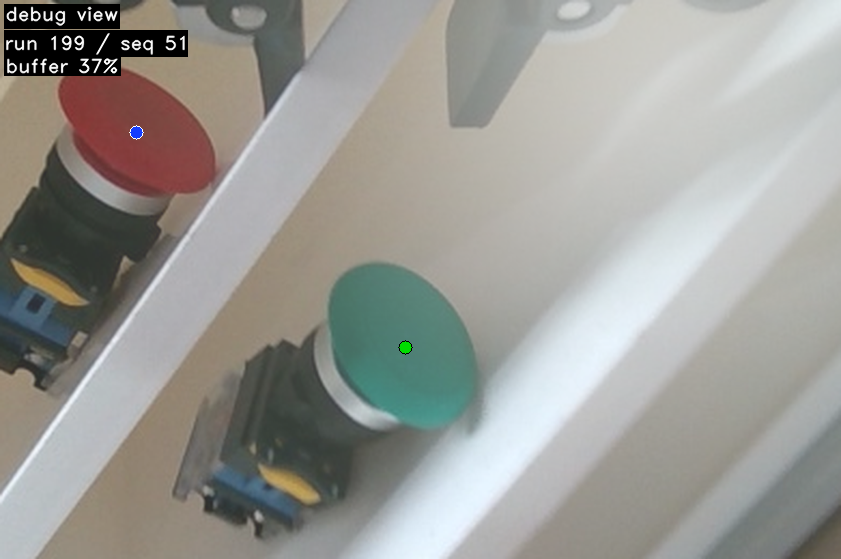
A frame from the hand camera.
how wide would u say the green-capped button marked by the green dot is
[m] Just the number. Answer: 0.039
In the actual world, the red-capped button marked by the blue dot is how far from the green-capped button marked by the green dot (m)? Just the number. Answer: 0.072
